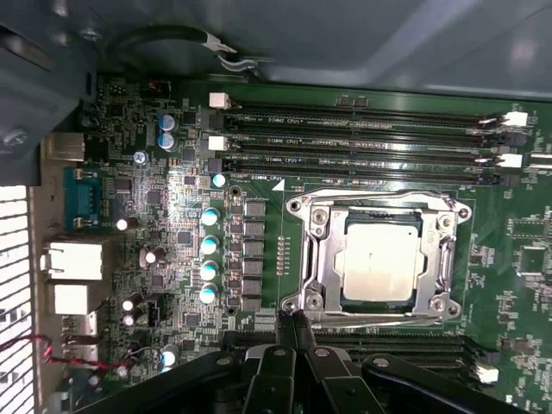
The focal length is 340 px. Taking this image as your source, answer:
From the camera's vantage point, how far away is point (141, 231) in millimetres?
184

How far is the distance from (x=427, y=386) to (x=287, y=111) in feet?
0.454

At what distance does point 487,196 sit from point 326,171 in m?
0.094

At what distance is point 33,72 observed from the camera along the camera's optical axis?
103 mm

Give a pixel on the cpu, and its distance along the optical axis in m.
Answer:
(381, 261), 0.185 m

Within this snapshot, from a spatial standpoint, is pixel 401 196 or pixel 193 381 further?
pixel 401 196

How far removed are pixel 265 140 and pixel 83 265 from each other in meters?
0.107

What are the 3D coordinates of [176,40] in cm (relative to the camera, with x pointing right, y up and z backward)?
(-3.7, 6.6, -13.0)

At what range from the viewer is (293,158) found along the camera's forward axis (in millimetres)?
183

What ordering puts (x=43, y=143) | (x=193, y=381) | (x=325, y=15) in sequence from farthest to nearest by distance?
(x=43, y=143) > (x=325, y=15) > (x=193, y=381)

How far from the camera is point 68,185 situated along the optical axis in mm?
168

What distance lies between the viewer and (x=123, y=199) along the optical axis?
0.182 metres

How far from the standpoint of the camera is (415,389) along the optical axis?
91mm

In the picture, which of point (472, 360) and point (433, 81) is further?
point (472, 360)

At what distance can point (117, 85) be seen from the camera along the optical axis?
0.176 m

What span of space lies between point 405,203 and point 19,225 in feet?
0.603

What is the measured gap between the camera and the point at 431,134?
184 millimetres

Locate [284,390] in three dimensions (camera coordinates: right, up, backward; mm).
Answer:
(2, -44, -84)
